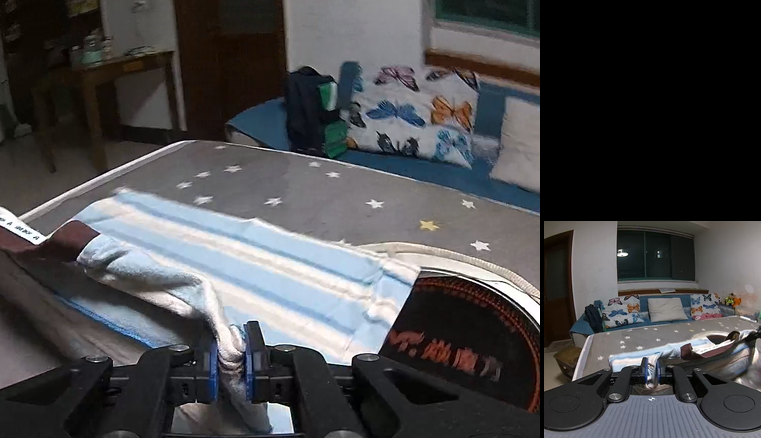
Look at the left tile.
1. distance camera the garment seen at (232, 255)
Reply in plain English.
The camera sees the garment seen at (232, 255) at a depth of 40.5 cm.
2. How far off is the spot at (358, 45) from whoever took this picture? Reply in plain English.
Measured from the camera, the spot at (358, 45) is 191.3 cm away.
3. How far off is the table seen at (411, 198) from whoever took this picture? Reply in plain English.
From the lens, the table seen at (411, 198) is about 53.3 cm away.
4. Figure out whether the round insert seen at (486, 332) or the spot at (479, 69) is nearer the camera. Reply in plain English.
Depth-wise, of the spot at (479, 69) and the round insert seen at (486, 332), the nearer is the round insert seen at (486, 332).
